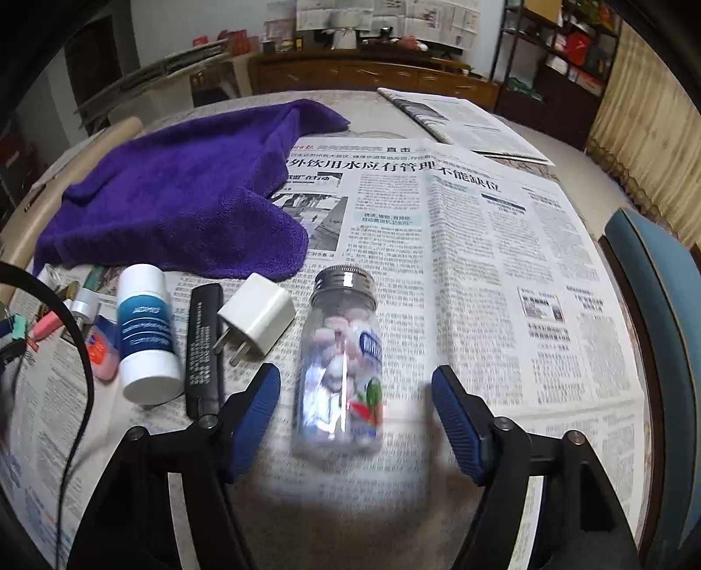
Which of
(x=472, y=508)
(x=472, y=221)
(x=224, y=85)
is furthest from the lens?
(x=224, y=85)

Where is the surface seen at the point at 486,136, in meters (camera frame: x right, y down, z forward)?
(0.184, -0.228, 0.295)

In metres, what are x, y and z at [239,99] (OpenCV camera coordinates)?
(-0.234, -0.401, 0.395)

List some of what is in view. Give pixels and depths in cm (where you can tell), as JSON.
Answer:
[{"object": "blue chair", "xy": [656, 307]}, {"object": "white-and-blue bottle", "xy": [145, 333], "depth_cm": 10.2}, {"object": "black bar", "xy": [204, 347], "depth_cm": 12.2}, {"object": "white charger", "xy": [256, 320], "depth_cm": 11.6}, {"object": "metal cap", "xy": [344, 278], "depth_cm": 12.3}]

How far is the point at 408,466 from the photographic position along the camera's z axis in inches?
4.15

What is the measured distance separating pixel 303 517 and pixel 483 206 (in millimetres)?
249

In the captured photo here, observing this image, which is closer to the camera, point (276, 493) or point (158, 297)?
point (276, 493)

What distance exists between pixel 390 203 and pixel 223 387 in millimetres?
171

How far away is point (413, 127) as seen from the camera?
0.294 metres

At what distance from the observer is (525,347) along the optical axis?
0.444ft

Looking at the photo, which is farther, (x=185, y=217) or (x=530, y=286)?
(x=530, y=286)

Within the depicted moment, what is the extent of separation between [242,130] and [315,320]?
11.04 inches

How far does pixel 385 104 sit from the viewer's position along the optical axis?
1.143 feet

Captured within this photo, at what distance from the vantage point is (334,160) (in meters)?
0.235

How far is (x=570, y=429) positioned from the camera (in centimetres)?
10.6

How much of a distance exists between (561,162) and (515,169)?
1.802 m

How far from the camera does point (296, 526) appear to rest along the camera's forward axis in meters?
0.088

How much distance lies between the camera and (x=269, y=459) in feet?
0.346
